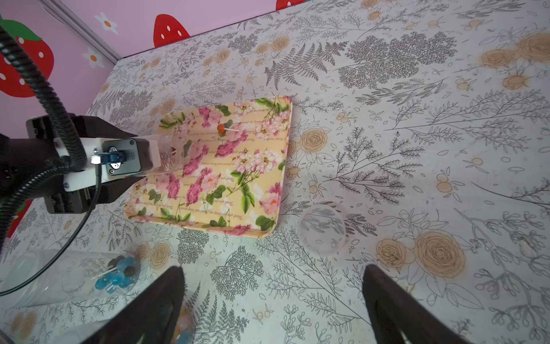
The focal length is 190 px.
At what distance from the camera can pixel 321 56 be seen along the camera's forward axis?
35.1cm

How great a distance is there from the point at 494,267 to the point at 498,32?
283mm

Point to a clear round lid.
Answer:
(323, 230)

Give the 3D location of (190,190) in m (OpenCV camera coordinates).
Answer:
(-0.138, 0.034, 0.327)

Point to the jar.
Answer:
(170, 154)

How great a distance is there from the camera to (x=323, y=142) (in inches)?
11.03

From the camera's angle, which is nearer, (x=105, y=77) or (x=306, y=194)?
(x=306, y=194)

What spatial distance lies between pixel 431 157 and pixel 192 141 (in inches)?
14.71

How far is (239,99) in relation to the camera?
0.38 m

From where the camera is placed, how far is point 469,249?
183mm

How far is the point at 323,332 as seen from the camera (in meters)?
0.20

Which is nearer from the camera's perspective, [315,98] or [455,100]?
[455,100]

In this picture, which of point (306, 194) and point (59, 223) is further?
point (59, 223)

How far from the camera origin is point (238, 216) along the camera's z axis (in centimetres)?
27.8

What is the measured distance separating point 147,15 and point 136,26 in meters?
0.07

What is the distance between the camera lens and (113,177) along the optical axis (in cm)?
17.7

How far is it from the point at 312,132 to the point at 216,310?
0.26m

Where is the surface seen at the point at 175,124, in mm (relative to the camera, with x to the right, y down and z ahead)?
(-209, -90, 417)

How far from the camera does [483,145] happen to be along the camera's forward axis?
0.694ft
